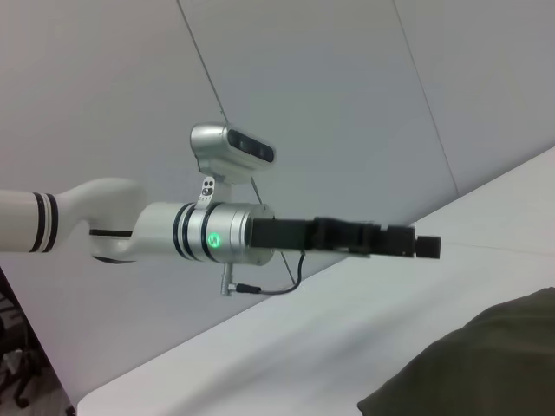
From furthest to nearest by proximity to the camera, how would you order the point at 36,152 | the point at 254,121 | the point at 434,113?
the point at 434,113 > the point at 254,121 > the point at 36,152

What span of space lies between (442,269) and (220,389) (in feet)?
1.096

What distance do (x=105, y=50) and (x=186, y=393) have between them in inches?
19.95

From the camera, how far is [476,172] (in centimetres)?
105.6

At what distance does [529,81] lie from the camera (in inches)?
42.83

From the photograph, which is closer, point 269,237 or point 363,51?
point 269,237

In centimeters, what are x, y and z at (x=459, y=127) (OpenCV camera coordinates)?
(34.6, -16.1, 103.5)

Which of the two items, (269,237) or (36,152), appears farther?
(36,152)

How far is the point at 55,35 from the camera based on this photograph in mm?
765

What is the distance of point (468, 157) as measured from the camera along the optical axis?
104.7cm

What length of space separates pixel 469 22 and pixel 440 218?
0.397 meters

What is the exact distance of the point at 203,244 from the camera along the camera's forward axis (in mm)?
496

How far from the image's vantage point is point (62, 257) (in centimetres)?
78.8

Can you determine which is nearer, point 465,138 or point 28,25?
point 28,25

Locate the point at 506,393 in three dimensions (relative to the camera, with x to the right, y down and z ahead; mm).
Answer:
(177, 145, 420)

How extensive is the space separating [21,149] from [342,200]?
1.721ft

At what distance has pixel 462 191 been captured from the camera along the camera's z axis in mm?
1044

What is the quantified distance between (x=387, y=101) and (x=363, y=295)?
1.319 ft

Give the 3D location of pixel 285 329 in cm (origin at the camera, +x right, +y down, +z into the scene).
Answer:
(0.4, 16.9, 74.0)

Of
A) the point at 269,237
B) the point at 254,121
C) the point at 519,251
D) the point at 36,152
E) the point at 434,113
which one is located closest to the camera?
the point at 269,237

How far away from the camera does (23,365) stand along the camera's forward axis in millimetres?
3548

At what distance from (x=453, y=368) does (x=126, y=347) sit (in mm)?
537

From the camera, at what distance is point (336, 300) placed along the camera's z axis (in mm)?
768
